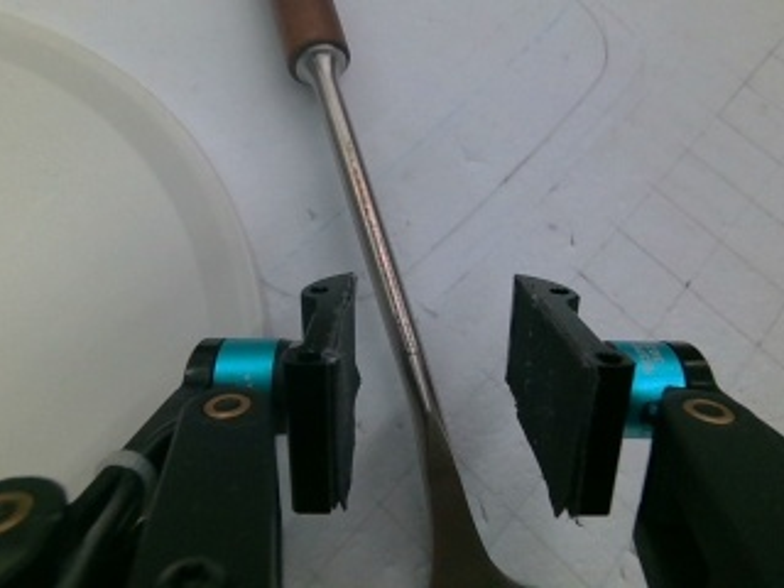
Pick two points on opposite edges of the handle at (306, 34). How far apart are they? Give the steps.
Real span ≈ 1.5 cm
Endpoints: (284, 40), (338, 26)
Span in the image = √((338 − 284)² + (40 − 26)²) = 56 px
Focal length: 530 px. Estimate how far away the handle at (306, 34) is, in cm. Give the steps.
Distance = focal length × real span / span in the image = 530 × 1.5 / 56 = 14.2 cm
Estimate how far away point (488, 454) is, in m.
0.124
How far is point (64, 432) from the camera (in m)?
0.106
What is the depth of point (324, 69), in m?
0.137
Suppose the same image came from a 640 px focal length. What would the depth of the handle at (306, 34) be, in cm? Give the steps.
Distance = focal length × real span / span in the image = 640 × 1.5 / 56 = 17.1 cm
